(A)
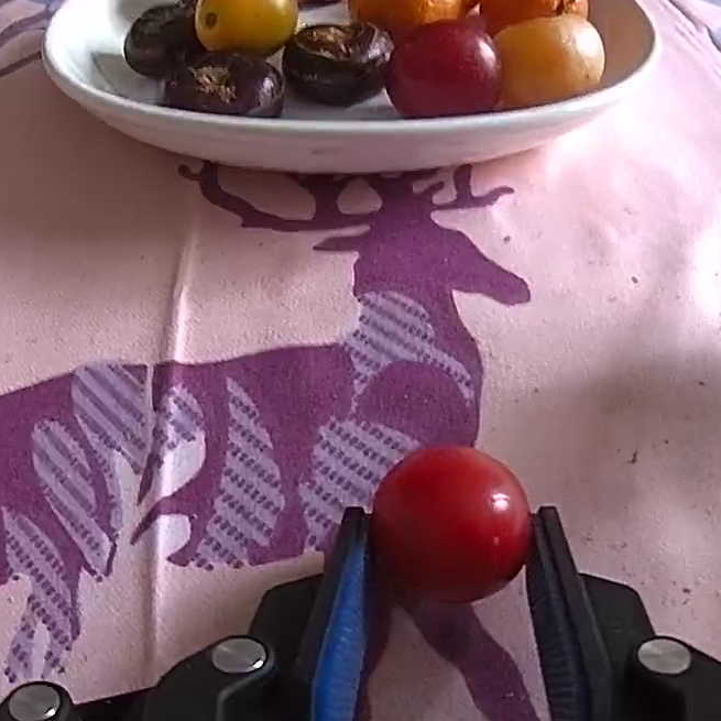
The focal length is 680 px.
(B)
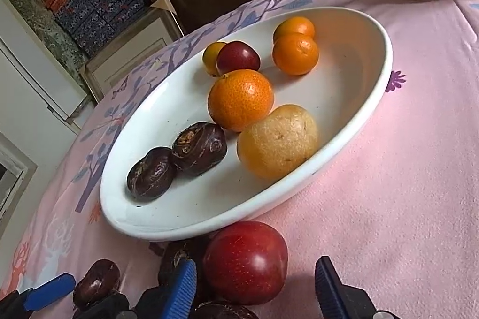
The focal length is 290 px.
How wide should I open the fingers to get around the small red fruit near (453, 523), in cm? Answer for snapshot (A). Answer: 2.7 centimeters
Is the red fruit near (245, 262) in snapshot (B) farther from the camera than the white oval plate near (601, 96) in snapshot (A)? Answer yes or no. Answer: no
